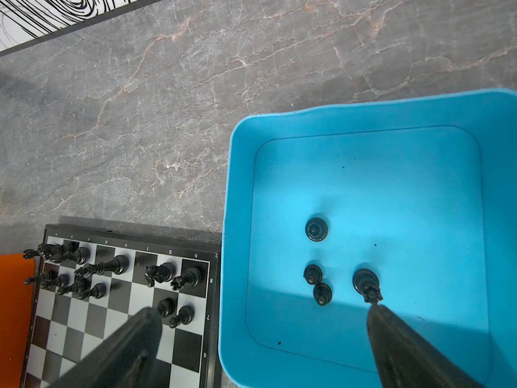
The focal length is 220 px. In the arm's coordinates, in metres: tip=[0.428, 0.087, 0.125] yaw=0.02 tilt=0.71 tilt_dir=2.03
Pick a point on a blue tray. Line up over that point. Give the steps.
Blue tray: pixel (513, 235)
Spot straight below the gripper: (302, 272)
Error right in the picture ≈ 0.134 m
Error up in the picture ≈ 0.032 m
Picture right, in the arm's axes = (cos(yaw), sin(yaw)) = (cos(0.02), sin(0.02)) = (1.000, 0.020)
Picture up, in the arm's axes = (-sin(yaw), cos(yaw)) = (-0.020, 1.000)
Move = error right * picture right + error up * picture up = 0.134 * (1.000, 0.020) + 0.032 * (-0.020, 1.000) = (0.133, 0.035) m
New position = tip + move = (0.428, 0.087) + (0.133, 0.035) = (0.561, 0.122) m
Length of the move = sqrt(0.133^2 + 0.035^2) = 0.138 m
Lined up before moving (within 0.02 m)? 0.138 >= 0.02, so no
